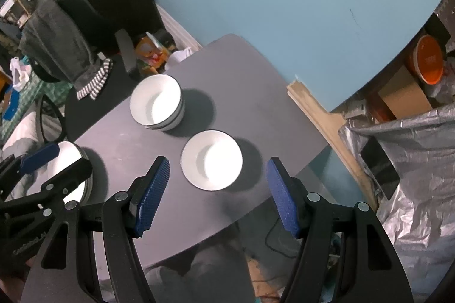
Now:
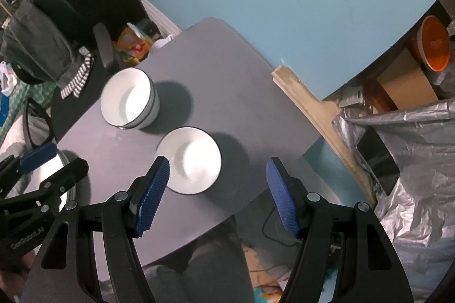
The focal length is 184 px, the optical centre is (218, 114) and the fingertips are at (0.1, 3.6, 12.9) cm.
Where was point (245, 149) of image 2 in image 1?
[260, 153]
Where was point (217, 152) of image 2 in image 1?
[239, 154]
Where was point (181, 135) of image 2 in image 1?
[205, 138]
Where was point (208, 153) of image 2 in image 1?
[230, 154]
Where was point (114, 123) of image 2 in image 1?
[143, 123]
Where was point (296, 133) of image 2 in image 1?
[306, 141]
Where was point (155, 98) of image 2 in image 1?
[183, 103]
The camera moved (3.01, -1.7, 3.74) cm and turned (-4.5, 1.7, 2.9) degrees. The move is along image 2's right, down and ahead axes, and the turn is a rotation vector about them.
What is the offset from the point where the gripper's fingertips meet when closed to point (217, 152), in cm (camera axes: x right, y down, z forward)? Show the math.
Same point in image 1: (239, 154)
Lens distortion: small
With the camera's turn undone = (239, 154) rotated by (4.5, -1.7, -2.9) degrees = (235, 138)
Parallax in x = 235 - 217 = 18 px
Pixels from centre = 235 - 218 = 17 px
Depth = (focal length * move right - pixels from centre * move ahead) / parallax = (184 * 3.01 - 17 * 3.74) / 18 = (553.84 - 63.58) / 18 = 490.26 / 18 = 27.2 cm
Right of the camera ≈ -0.2 cm
Down from the camera ≈ 5.8 cm
Offset = (right, down, depth) - fingertips = (-0.2, 5.8, 27.2) - (0.1, 3.6, 12.9) = (-0.3, 2.2, 14.3) cm
Between the fingers? no
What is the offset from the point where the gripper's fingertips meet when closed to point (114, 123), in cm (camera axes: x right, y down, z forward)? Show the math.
Same point in image 1: (143, 123)
Lens distortion: too large to triangulate
Depth ≈ 29.4 cm
Right of the camera ≈ -18.6 cm
Down from the camera ≈ 1.6 cm
Offset = (right, down, depth) - fingertips = (-18.6, 1.6, 29.4) - (0.1, 3.6, 12.9) = (-18.7, -2.0, 16.5) cm
Between the fingers? no
